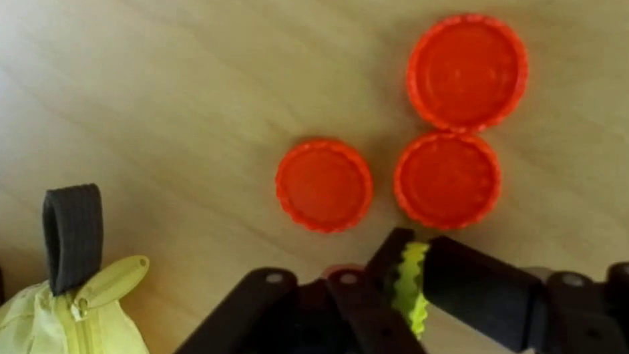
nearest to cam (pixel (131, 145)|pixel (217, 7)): Pixel (217, 7).
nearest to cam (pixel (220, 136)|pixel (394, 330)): Pixel (394, 330).
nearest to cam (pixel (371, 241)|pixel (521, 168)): Pixel (521, 168).
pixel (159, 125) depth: 171 mm.
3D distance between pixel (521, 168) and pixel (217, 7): 103 mm.
